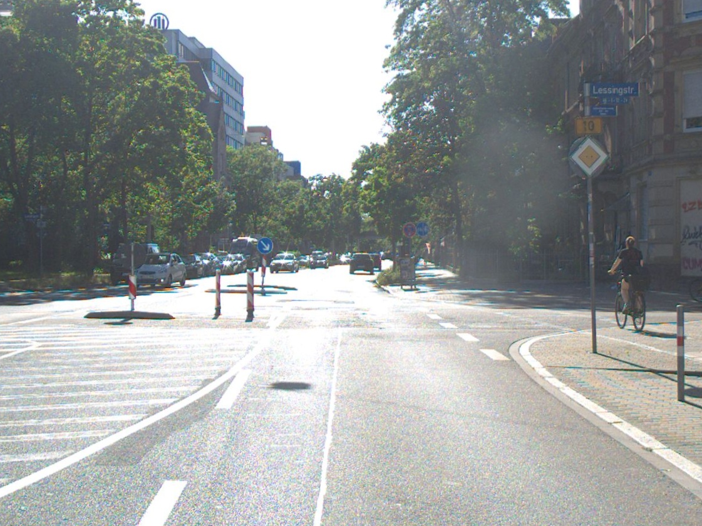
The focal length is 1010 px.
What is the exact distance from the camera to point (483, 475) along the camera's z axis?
6943 mm

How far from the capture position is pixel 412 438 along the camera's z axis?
8189 mm

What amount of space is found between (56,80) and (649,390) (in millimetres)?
36776

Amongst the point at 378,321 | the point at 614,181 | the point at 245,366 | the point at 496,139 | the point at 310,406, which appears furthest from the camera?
the point at 496,139

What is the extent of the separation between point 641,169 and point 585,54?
43.6 feet

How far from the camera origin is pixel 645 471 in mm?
7139

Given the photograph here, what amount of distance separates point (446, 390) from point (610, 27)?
36.3m

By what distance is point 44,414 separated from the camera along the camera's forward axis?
9209mm

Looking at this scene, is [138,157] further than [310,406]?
Yes

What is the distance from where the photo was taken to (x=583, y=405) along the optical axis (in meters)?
10.2

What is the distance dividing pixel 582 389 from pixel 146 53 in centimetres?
4154

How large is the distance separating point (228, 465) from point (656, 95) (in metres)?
31.1

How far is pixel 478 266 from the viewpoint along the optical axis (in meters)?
44.8

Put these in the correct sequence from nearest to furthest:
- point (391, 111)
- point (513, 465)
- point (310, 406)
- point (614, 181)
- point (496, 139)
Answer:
point (513, 465) → point (310, 406) → point (614, 181) → point (496, 139) → point (391, 111)

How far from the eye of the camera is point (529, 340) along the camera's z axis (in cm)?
1725

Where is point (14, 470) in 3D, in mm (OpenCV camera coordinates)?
(-2289, 1347, 6902)

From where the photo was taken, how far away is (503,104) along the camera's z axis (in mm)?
46823

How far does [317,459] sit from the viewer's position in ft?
24.2

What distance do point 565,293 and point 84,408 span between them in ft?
85.2

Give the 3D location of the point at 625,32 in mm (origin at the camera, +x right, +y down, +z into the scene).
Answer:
(11175, -8945, 40940)

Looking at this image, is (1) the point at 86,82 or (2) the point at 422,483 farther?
(1) the point at 86,82

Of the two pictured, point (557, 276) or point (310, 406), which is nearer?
point (310, 406)

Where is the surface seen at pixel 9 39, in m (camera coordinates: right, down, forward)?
(-13.60, -8.52, 40.18)
